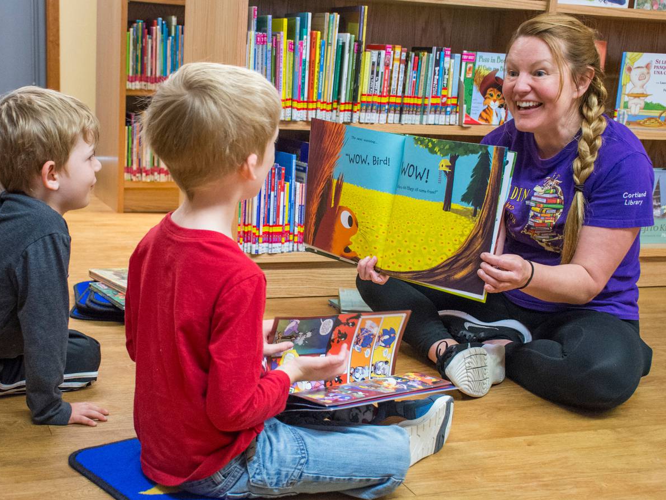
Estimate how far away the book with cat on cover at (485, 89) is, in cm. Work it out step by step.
Endpoints: (486, 52), (485, 124)
True size ≈ 23.1 cm
Size in the image = √((486 - 485)² + (124 - 52)²) = 72 px
Focal length ≈ 790 px
Distance = focal length × true size / size in the image = 790 × 23.1 / 72 = 253.5 cm
